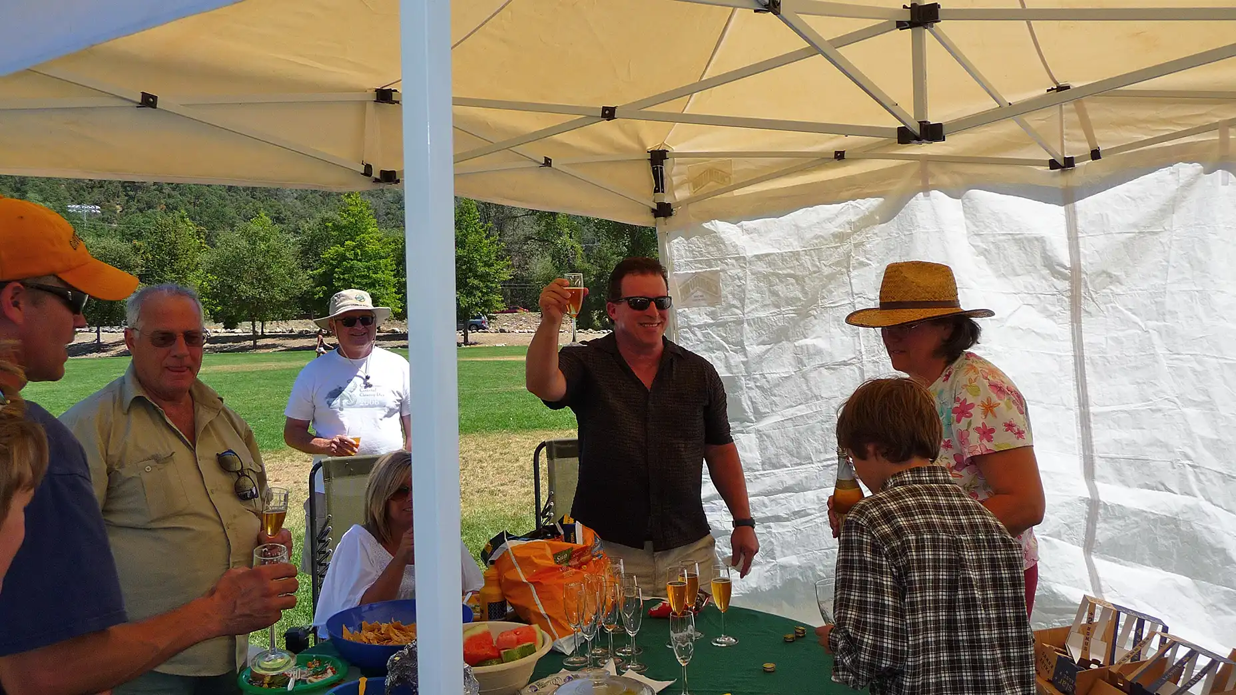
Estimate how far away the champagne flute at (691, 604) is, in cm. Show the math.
Edge pixels: (689, 560), (698, 639)
Actual span ~ 16.7 cm
Apparent span = sqrt((698 - 689)**2 + (639 - 560)**2) = 80 px
Focal length ~ 880 px
Depth = focal length * actual span / apparent span = 880 * 16.7 / 80 = 183.7 cm
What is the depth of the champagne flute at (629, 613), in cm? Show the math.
Edge pixels: (629, 574), (633, 655)
Actual span ~ 18.8 cm
Apparent span = sqrt((633 - 629)**2 + (655 - 574)**2) = 81 px
Depth = focal length * actual span / apparent span = 880 * 18.8 / 81 = 204.2 cm
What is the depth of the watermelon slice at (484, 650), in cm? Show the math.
Edge pixels: (485, 629), (484, 665)
Actual span ~ 7.6 cm
Apparent span = sqrt((485 - 484)**2 + (665 - 629)**2) = 36 px
Depth = focal length * actual span / apparent span = 880 * 7.6 / 36 = 185.8 cm
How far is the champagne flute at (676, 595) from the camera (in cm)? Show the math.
Edge pixels: (675, 565), (676, 618)
Actual span ~ 10.8 cm
Apparent span = sqrt((676 - 675)**2 + (618 - 565)**2) = 53 px
Depth = focal length * actual span / apparent span = 880 * 10.8 / 53 = 179.3 cm
